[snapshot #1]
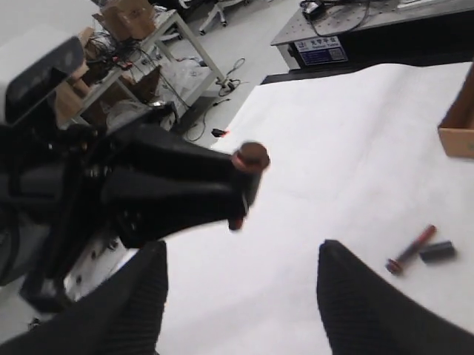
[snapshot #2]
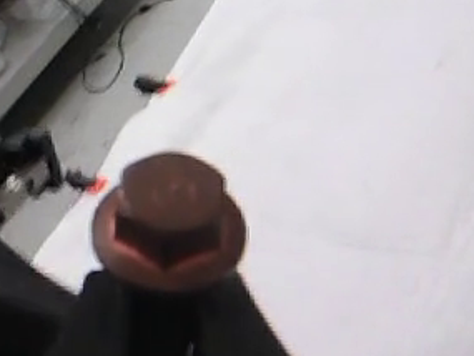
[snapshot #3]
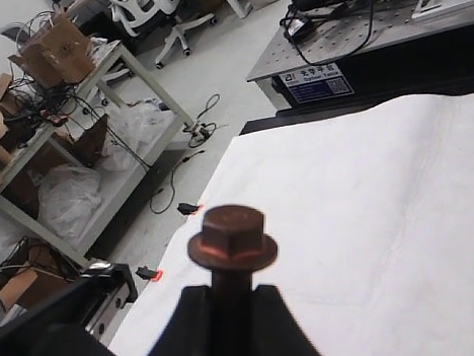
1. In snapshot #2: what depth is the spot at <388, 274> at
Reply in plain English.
It's about 53.5 cm away.
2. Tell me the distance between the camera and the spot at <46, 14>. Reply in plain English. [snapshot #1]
Maybe 354.8 cm.
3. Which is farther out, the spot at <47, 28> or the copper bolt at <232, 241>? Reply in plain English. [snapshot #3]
Probably the spot at <47, 28>.
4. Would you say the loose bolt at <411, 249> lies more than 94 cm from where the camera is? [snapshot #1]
No
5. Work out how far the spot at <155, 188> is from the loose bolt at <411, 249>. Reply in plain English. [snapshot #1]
About 35.4 cm.
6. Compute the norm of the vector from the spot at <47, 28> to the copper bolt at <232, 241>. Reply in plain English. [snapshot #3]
Straight line: 266.4 cm.
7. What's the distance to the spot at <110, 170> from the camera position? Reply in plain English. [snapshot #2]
I'd estimate 79.5 cm.
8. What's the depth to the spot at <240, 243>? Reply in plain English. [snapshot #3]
Estimated at 10.3 cm.
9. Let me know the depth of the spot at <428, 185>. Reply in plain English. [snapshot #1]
I'd estimate 47.7 cm.
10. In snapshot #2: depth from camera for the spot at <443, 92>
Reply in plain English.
Close to 60.5 cm.
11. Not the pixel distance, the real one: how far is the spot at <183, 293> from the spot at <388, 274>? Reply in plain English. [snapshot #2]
It comes to 44.0 cm.
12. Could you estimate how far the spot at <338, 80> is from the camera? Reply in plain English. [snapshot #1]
74.2 cm or so.
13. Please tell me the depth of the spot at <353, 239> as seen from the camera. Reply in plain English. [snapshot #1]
About 48.4 cm from the camera.
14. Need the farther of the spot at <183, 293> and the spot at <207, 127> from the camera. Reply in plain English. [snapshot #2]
The spot at <207, 127> lies farther out.
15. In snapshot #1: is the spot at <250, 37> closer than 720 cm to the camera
Yes
